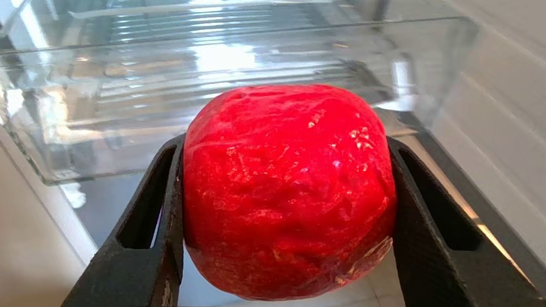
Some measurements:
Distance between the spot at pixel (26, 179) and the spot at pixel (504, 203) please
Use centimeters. about 77.2 cm
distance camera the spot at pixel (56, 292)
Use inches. about 36.7 in
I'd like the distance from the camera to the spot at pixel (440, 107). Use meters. about 0.429 m
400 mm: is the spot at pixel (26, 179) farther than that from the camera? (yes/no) yes
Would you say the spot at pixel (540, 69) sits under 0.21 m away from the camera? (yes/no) no
